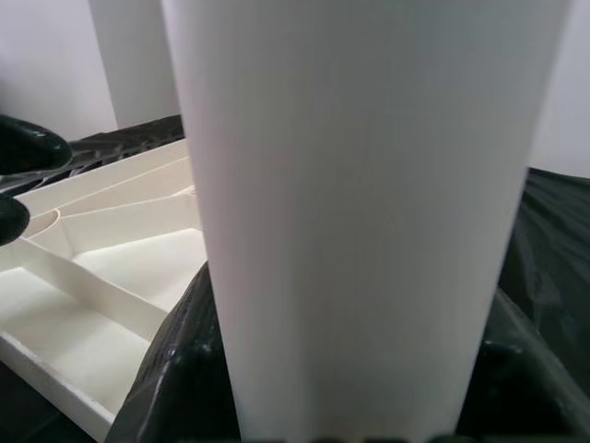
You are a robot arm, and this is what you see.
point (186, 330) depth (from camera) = 60 mm
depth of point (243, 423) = 61 mm
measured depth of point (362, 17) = 44 mm
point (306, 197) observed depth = 53 mm
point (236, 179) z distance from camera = 54 mm
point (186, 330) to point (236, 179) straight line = 26 mm
